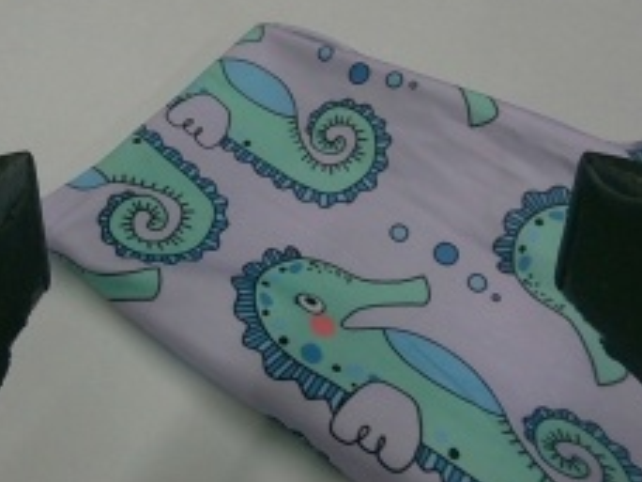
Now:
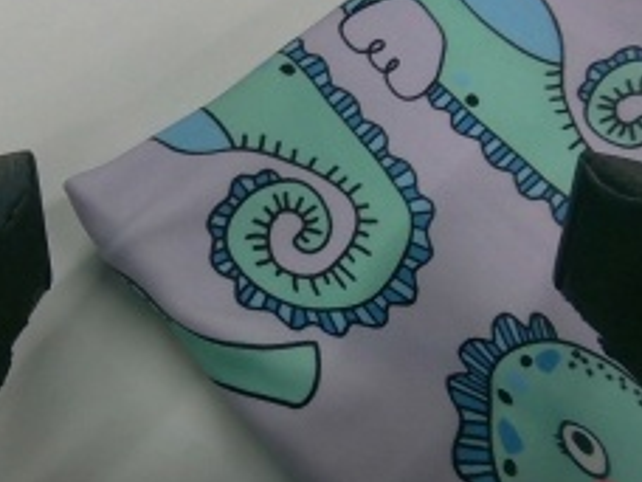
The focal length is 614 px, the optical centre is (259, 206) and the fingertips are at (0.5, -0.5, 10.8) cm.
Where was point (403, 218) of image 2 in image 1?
[209, 208]
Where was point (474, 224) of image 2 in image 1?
[251, 206]
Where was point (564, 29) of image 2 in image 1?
[295, 98]
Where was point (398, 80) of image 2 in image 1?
[203, 138]
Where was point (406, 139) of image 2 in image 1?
[209, 168]
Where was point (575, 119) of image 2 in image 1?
[305, 144]
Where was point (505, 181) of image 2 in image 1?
[267, 182]
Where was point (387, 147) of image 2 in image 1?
[198, 173]
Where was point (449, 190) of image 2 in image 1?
[235, 191]
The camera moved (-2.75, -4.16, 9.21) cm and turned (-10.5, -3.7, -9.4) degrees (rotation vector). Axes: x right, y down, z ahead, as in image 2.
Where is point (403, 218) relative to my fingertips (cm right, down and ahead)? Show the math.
Match in image 1: (209, 208)
Lens distortion: small
Without the rotation = (209, 208) rotated by (10.5, 3.7, 9.4) degrees = (258, 90)
Parallax in x = 258 - 403 = -145 px
Pixels from centre = 258 - 259 = -1 px
Depth = (focal length × move right - pixels from centre × move ahead) / parallax = (614 × (-2.75) - (-1) × 9.21) / (-145) = (-1688.5 - (-9.21)) / (-145) = -1679.29 / (-145) = 11.6 cm
Right of the camera = (x - centre x) × depth / focal length = (403 - 259) × 11.6 / 614 = 2.7 cm
Down from the camera = (y - centre y) × depth / focal length = (218 - 206) × 11.6 / 614 = 0.2 cm
From the fingertips = (right, down, depth) - fingertips = (2.7, 0.2, 11.6) - (0.5, -0.5, 10.8) = (2.2, 0.7, 0.8) cm
Between the fingers? maybe
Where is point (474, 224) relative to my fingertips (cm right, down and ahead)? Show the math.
Match in image 1: (251, 206)
Lens distortion: small
Without the rotation = (251, 206) rotated by (10.5, 3.7, 9.4) degrees = (300, 95)
Parallax in x = 300 - 474 = -174 px
Pixels from centre = 300 - 259 = 41 px
Depth = (focal length × move right - pixels from centre × move ahead) / parallax = (614 × (-2.75) - 41 × 9.21) / (-174) = (-1688.5 - 377.61) / (-174) = -2066.11 / (-174) = 11.9 cm
Right of the camera = (x - centre x) × depth / focal length = (474 - 259) × 11.9 / 614 = 4.2 cm
Down from the camera = (y - centre y) × depth / focal length = (224 - 206) × 11.9 / 614 = 0.3 cm
From the fingertips = (right, down, depth) - fingertips = (4.2, 0.3, 11.9) - (0.5, -0.5, 10.8) = (3.7, 0.8, 1.1) cm
Between the fingers? maybe
